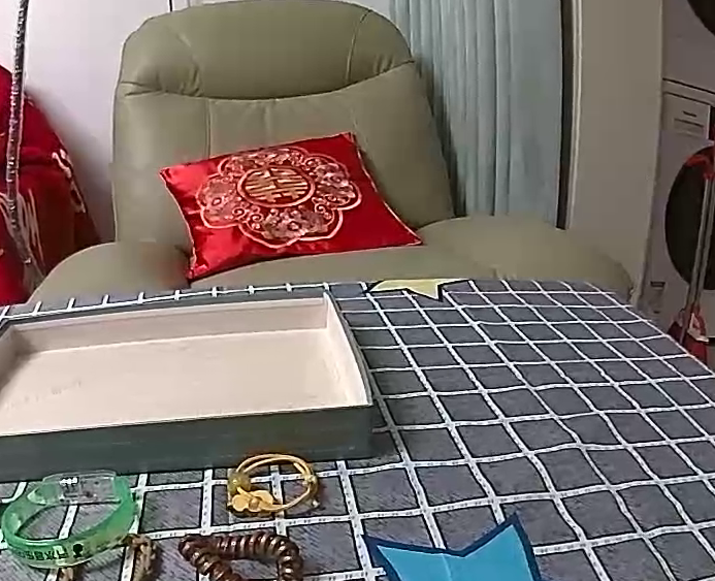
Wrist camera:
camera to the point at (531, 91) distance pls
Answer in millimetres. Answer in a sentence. It's 1331 mm away.
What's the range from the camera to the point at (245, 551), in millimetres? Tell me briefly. Looks like 277 mm.
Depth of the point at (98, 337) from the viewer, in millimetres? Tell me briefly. 525 mm, roughly.
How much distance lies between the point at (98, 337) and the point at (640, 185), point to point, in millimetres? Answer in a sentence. My estimate is 1343 mm.
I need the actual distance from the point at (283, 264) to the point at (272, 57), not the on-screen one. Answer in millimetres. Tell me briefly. Around 657 mm, point to point.
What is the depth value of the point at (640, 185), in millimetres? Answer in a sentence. I'd say 1451 mm.
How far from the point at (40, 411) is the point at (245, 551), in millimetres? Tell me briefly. Looks like 227 mm.
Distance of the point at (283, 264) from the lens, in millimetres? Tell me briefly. About 1073 mm from the camera.
